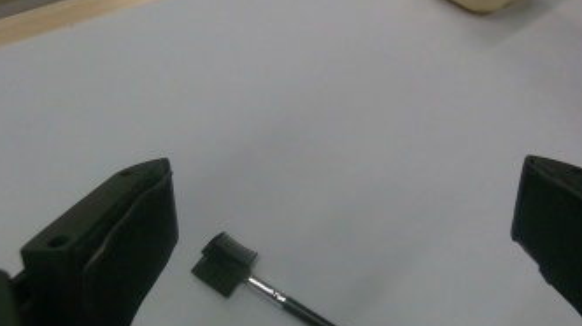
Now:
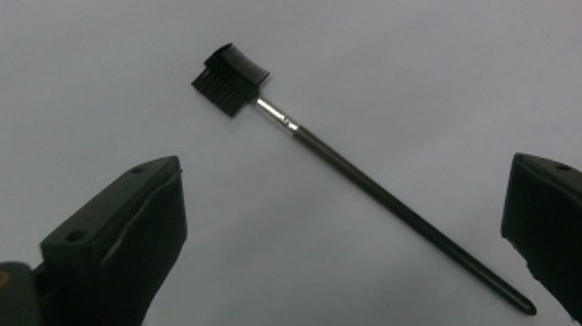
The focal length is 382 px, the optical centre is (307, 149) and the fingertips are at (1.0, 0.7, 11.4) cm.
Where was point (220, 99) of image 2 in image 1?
[216, 281]
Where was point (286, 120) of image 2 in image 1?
[275, 293]
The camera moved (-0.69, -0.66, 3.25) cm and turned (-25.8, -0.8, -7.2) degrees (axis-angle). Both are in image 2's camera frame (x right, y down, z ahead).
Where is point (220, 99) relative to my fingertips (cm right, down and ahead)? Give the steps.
In image 1: (216, 281)
Lens distortion: small
With the camera's turn undone = (216, 281) rotated by (25.8, 0.8, 7.2) degrees = (221, 93)
Parallax in y = 93 - 99 = -6 px, too small to triangulate
Estimated depth ≈ 16.0 cm
Right of the camera = (x - centre x) * depth / focal length = (220 - 307) * 16.0 / 382 = -3.6 cm
Down from the camera = (y - centre y) * depth / focal length = (99 - 149) * 16.0 / 382 = -2.1 cm
Offset = (right, down, depth) - fingertips = (-3.6, -2.1, 16.0) - (1.0, 0.7, 11.4) = (-4.6, -2.8, 4.6) cm
If I closed now, would that point be between the fingertips? no
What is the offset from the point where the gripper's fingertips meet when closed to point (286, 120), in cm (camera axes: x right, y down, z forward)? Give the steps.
In image 1: (275, 293)
Lens distortion: small
With the camera's turn undone = (275, 293) rotated by (25.8, 0.8, 7.2) degrees = (276, 111)
Parallax in x = 276 - 286 = -10 px
Pixels from centre = 276 - 307 = -31 px
Depth = (focal length * move right - pixels from centre * move ahead) / parallax = (382 * (-0.69) - (-31) * 3.25) / (-10) = (-263.58 - (-100.75)) / (-10) = -162.83 / (-10) = 16.3 cm
Right of the camera = (x - centre x) * depth / focal length = (286 - 307) * 16.3 / 382 = -0.9 cm
Down from the camera = (y - centre y) * depth / focal length = (120 - 149) * 16.3 / 382 = -1.2 cm
Offset = (right, down, depth) - fingertips = (-0.9, -1.2, 16.3) - (1.0, 0.7, 11.4) = (-1.9, -1.9, 4.9) cm
If I closed now, would that point be between the fingertips? no
